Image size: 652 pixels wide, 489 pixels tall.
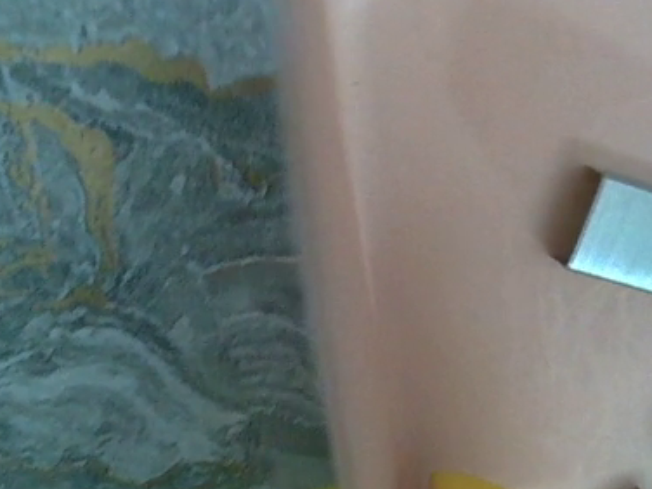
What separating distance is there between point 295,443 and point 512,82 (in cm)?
5.5

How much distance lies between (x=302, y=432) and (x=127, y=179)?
0.040 metres

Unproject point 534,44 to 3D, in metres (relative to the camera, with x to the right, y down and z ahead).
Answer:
(0.025, -0.024, 0.078)

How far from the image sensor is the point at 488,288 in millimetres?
86

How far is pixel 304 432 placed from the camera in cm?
9.3

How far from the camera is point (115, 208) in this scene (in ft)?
0.270

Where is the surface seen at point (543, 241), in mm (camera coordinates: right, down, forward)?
(28, 0, 85)

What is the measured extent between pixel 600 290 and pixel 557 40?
0.107 feet

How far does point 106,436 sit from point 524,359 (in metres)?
0.056

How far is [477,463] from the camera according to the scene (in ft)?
0.306

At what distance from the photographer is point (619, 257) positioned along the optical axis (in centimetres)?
8.3

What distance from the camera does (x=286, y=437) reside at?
9.3cm

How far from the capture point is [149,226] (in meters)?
0.083

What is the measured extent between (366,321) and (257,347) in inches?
0.57

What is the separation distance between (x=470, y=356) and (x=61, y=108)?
57mm

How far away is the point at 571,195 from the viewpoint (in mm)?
83

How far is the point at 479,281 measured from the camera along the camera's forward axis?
3.37 inches

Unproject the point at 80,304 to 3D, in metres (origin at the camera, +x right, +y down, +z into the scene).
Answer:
(-0.029, 0.007, 0.085)
